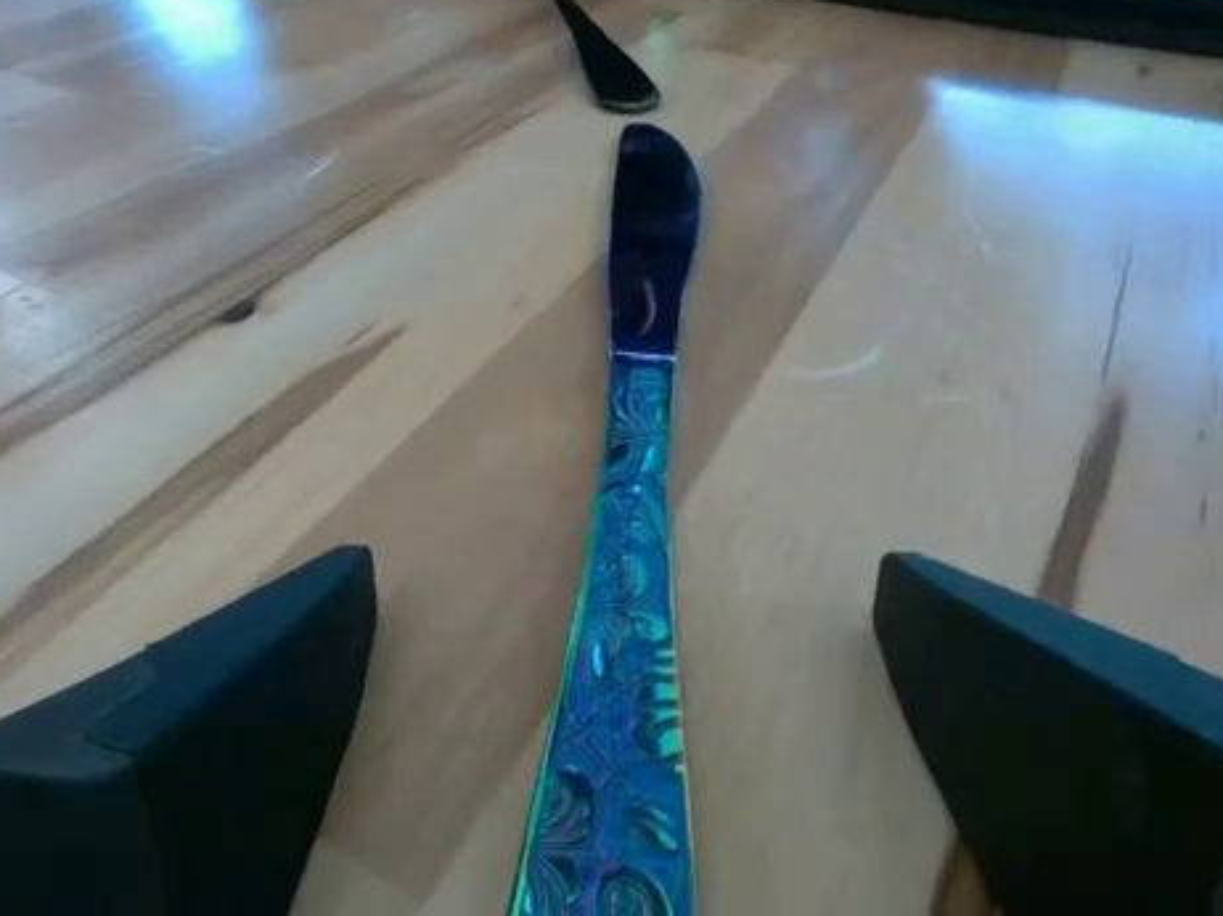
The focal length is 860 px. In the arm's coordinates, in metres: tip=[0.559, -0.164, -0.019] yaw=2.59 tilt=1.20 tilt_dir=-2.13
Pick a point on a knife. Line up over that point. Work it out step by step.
Knife: at (626, 533)
Where the gripper would land: (605, 597)
Gap right in the image: about 0.003 m
Gap up in the image: about 0.008 m
Image right, in the arm's axes = (cos(yaw), sin(yaw)) = (cos(2.59), sin(2.59)) = (-0.852, 0.524)
Image up, in the arm's axes = (-sin(yaw), cos(yaw)) = (-0.524, -0.852)
Move = gap right * image right + gap up * image up = 0.003 * (-0.852, 0.524) + 0.008 * (-0.524, -0.852) = (-0.007, -0.005) m
Goal = tip + move = (0.559, -0.164) + (-0.007, -0.005) = (0.552, -0.169) m
Length of the move = sqrt((-0.007)^2 + (-0.005)^2) = 0.009 m
Lined up to begin with (within 0.02 m)? 0.009 < 0.02, so yes
